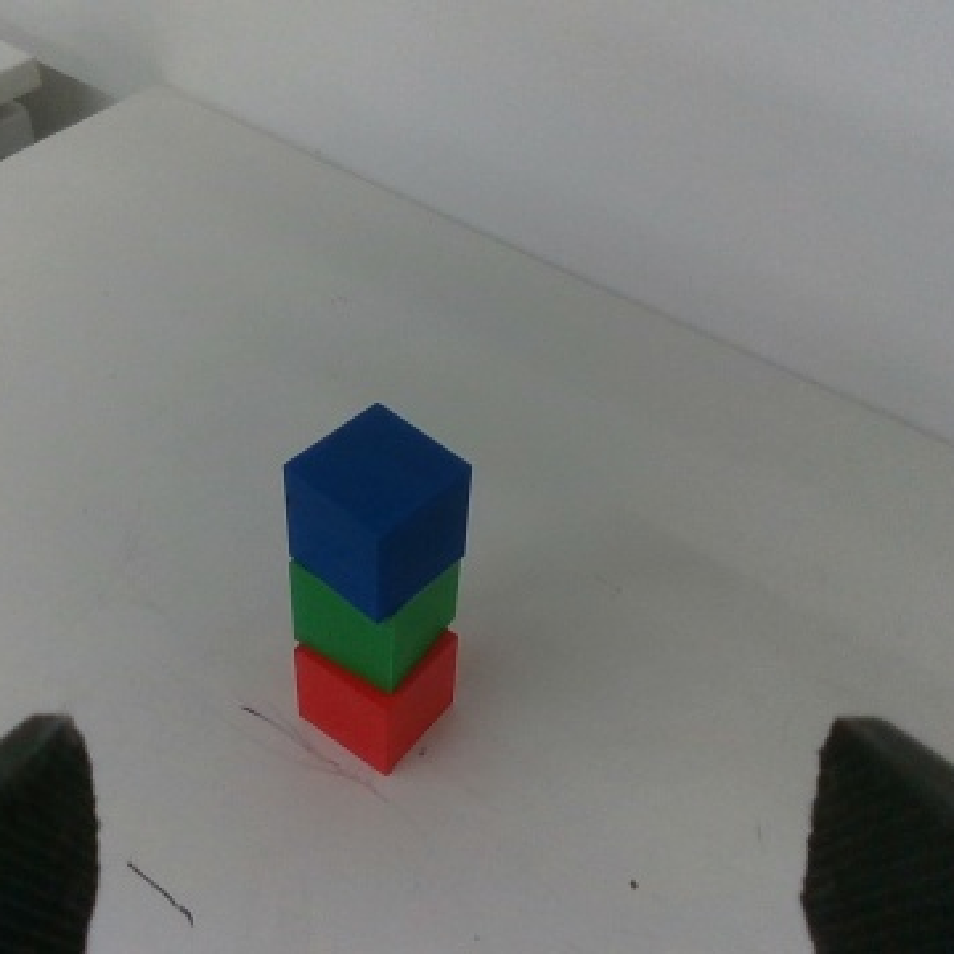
**If you want to line up with the red cube at pixel (374, 719), is it a left or a right move? Answer in JSON.**
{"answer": "left"}

**lateral offset of the blue cube at pixel (374, 486) from the gripper fingers? Give it in m. Answer in JSON. Count right as positive.**
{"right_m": -0.013}

**Still short of the green cube at pixel (374, 647) after the jaws advance 0.19m straight ahead? Answer in JSON.**
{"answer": true}

**Exercise: find the lateral displacement from the fingertips to the green cube at pixel (374, 647). Give it in m. Answer in JSON. Count right as positive.**
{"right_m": -0.013}

**what's the forward distance to the blue cube at pixel (374, 486) from the fingertips along the gripper's pointing direction
Give it in m. Answer in JSON.**
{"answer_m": 0.297}

**The red cube at pixel (374, 719): how far in front of the fingers, along the direction the hand points? Give it in m. Answer in JSON.**
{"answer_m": 0.326}

